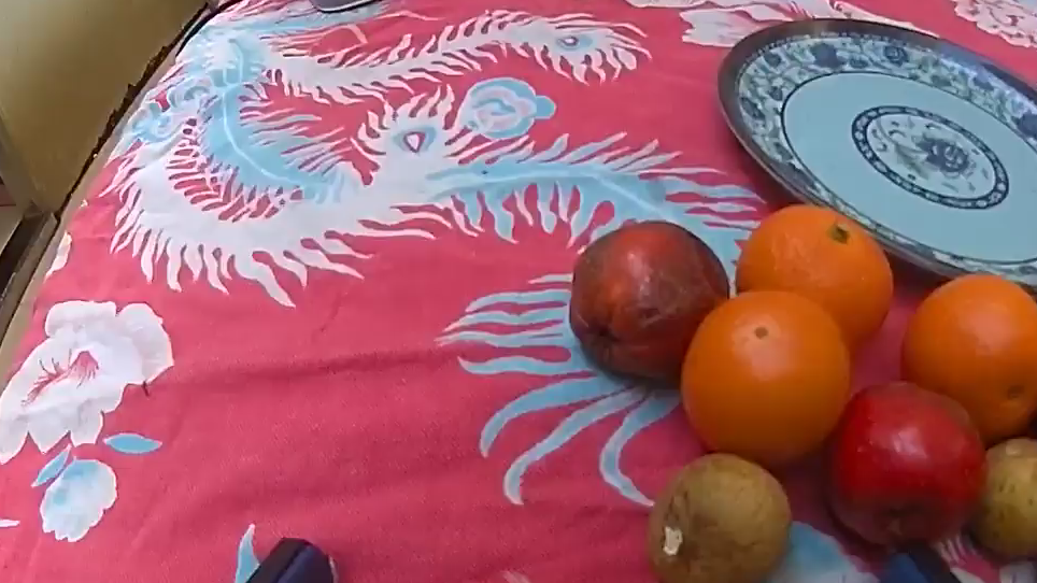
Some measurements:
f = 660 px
From where the picture was taken, the orange at column 766, row 380 is about 4.1 inches away.
The estimated width of the orange at column 766, row 380 is 1.1 inches.
The estimated depth of the dark red fruit at column 645, row 283 from the camera is 4.8 inches.
Seen from the camera, the small brown fruit at column 724, row 516 lies at a depth of 3.9 inches.
